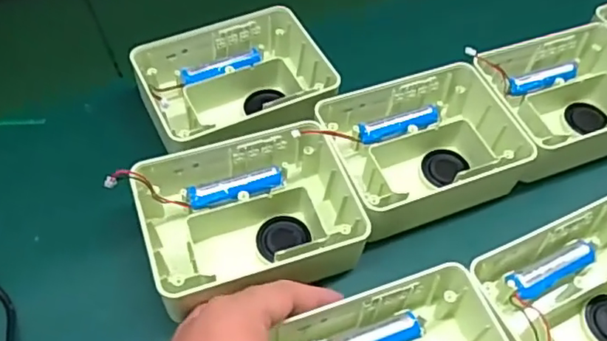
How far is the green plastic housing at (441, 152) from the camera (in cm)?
45.0
